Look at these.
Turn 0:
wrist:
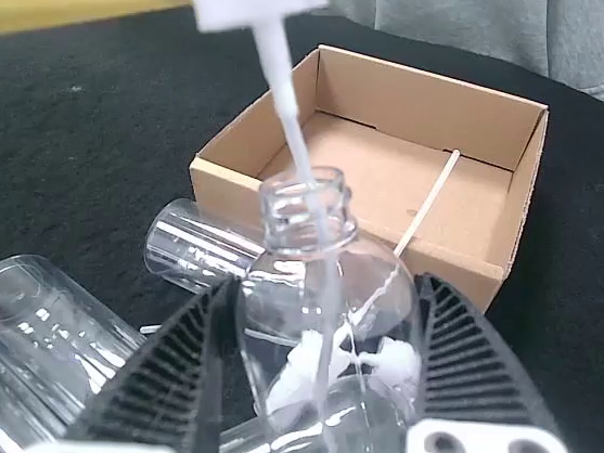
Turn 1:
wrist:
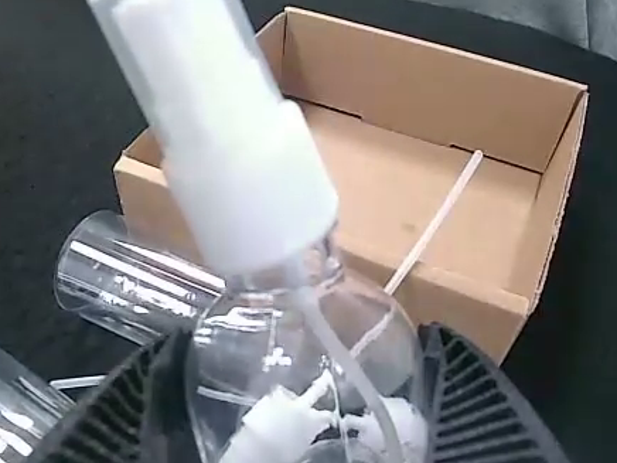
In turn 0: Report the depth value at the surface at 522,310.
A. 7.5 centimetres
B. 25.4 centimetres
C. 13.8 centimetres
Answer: B
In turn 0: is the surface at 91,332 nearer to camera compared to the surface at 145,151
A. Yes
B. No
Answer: A
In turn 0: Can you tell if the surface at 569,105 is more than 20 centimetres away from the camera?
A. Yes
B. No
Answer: A
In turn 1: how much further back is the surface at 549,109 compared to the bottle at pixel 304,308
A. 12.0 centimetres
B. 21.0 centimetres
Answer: B
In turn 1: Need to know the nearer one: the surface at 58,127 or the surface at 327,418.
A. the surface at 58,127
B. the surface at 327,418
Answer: B
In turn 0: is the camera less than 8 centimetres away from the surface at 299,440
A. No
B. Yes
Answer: A
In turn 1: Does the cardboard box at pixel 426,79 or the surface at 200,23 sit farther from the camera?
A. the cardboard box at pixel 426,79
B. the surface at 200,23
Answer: A
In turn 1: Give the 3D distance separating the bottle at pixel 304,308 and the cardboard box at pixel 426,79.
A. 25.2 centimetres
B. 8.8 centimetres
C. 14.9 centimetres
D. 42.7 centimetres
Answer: A
